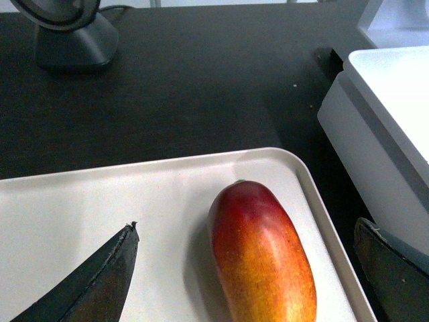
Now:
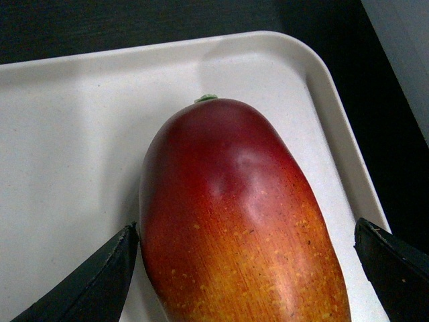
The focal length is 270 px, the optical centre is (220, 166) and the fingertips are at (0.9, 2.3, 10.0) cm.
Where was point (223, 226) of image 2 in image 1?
[250, 230]
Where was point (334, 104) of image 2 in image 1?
[311, 186]
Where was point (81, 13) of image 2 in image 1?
[170, 136]
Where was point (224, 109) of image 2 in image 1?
[249, 184]
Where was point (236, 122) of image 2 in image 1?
[256, 190]
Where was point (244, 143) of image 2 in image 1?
[260, 198]
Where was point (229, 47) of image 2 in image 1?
[251, 156]
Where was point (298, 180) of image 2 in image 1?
[284, 216]
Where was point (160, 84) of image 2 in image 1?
[213, 174]
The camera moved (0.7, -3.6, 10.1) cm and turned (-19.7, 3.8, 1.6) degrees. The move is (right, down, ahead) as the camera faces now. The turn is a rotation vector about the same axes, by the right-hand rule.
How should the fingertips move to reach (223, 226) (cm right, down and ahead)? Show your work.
In image 1: (250, 230)
Lens distortion: small
Without the rotation = (250, 230) rotated by (19.7, -3.8, -1.6) degrees = (232, 135)
Shift in y = 135 - 226 = -91 px
Pixels from centre = 135 - 166 = -31 px
Depth = (focal length * move down - pixels from centre * move ahead) / shift = (270 * (-3.6) - (-31) * 10.1) / (-91) = (-972 - (-313.1)) / (-91) = -658.9 / (-91) = 7.2 cm
Right of the camera = (x - centre x) * depth / focal length = (223 - 220) * 7.2 / 270 = 0.1 cm
Down from the camera = (y - centre y) * depth / focal length = (226 - 166) * 7.2 / 270 = 1.6 cm
From the fingertips = (right, down, depth) - fingertips = (0.1, 1.6, 7.2) - (0.9, 2.3, 10.0) = (-0.8, -0.7, -2.8) cm
Is that point where the fingertips would close? no
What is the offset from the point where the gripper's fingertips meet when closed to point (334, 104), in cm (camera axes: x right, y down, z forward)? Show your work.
In image 1: (311, 186)
Lens distortion: small
Without the rotation = (311, 186) rotated by (19.7, -3.8, -1.6) degrees = (293, 89)
Shift in x = 293 - 334 = -41 px
Pixels from centre = 293 - 220 = 73 px
Depth = (focal length * move right - pixels from centre * move ahead) / shift = (270 * 0.7 - 73 * 10.1) / (-41) = (189 - 737.3) / (-41) = -548.3 / (-41) = 13.4 cm
Right of the camera = (x - centre x) * depth / focal length = (334 - 220) * 13.4 / 270 = 5.7 cm
Down from the camera = (y - centre y) * depth / focal length = (104 - 166) * 13.4 / 270 = -3.1 cm
From the fingertips = (right, down, depth) - fingertips = (5.7, -3.1, 13.4) - (0.9, 2.3, 10.0) = (4.8, -5.4, 3.4) cm
Is that point where the fingertips would close? no
